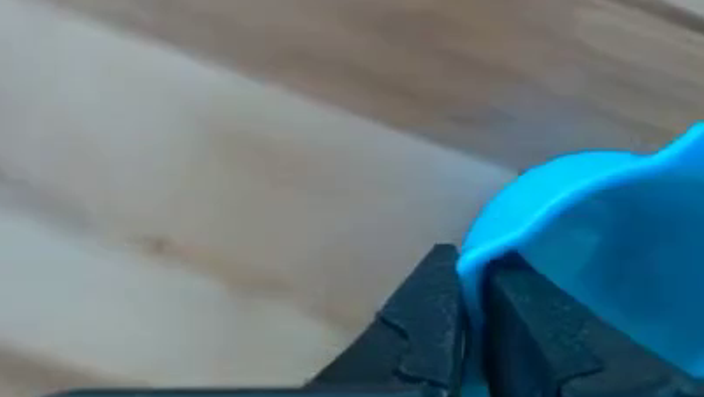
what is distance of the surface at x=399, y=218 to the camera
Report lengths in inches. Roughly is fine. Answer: 5
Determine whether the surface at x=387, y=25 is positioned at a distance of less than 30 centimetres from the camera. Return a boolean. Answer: true
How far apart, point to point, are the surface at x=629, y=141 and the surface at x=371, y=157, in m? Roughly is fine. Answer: 0.06
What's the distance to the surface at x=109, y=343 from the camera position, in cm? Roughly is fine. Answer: 16
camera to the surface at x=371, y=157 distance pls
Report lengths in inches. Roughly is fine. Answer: 5
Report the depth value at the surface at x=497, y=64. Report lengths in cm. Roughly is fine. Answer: 12
